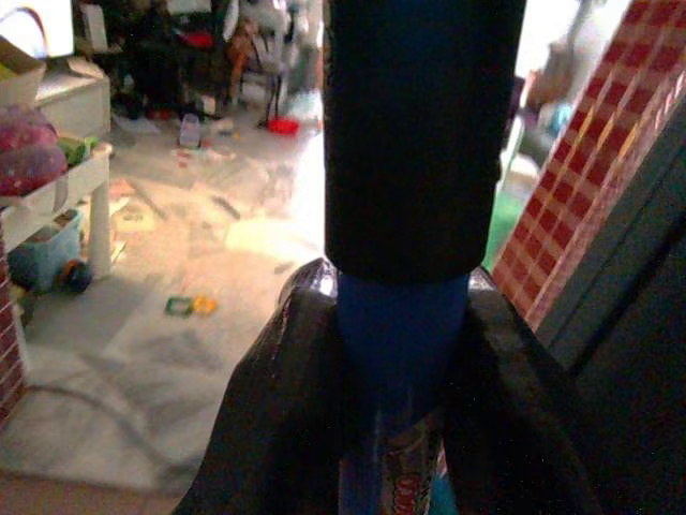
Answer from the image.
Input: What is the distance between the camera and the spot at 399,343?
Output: 6.5 cm.
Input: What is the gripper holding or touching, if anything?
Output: The gripper is holding a long cylindrical object that is dark at the top and blue lower down.
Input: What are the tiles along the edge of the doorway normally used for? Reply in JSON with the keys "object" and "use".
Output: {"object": "tiles", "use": "covering and protecting a wall surface"}
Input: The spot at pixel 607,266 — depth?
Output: 58.7 cm.
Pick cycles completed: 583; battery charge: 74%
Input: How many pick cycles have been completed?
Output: 583 pick cycles have been completed.
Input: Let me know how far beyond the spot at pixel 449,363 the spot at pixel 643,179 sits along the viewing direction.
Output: 45.6 cm.
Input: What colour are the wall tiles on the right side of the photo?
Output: The wall tiles on the right are red.
